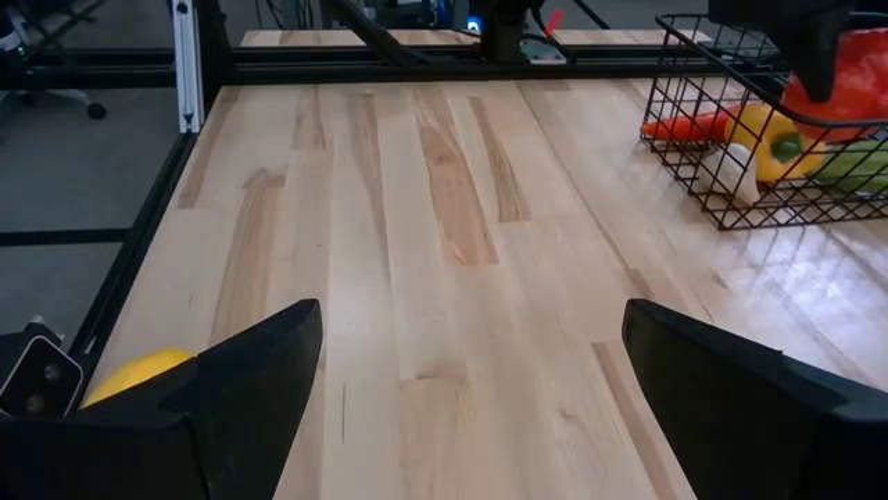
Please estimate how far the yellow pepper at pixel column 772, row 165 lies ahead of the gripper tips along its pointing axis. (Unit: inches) About 12.9 inches
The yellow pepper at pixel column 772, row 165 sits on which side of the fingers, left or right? Right
